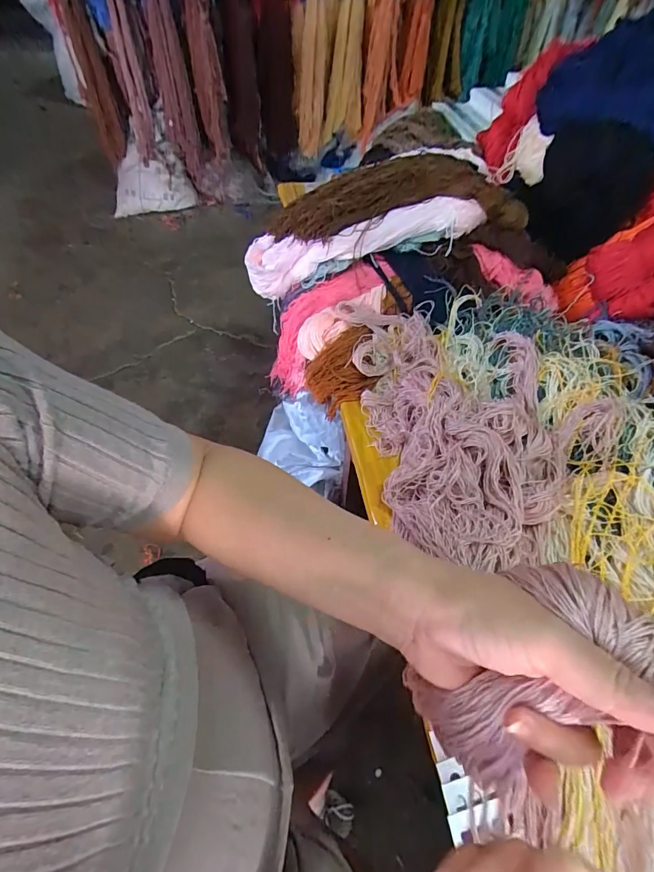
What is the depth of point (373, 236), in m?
0.62
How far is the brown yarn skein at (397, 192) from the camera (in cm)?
62.9
